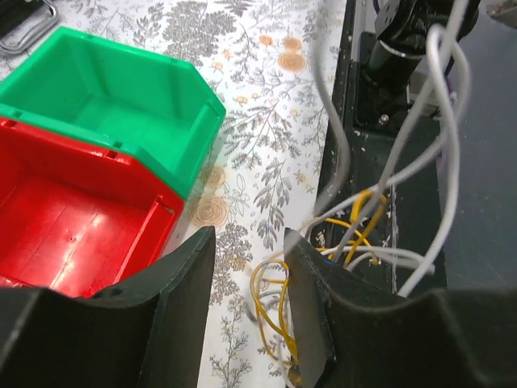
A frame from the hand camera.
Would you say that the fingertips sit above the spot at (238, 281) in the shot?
Yes.
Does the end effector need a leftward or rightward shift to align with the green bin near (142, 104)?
Left.
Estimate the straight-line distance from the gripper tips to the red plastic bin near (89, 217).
219 mm.
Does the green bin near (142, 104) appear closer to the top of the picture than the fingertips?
Yes.
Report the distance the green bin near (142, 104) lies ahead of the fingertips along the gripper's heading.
234 mm.
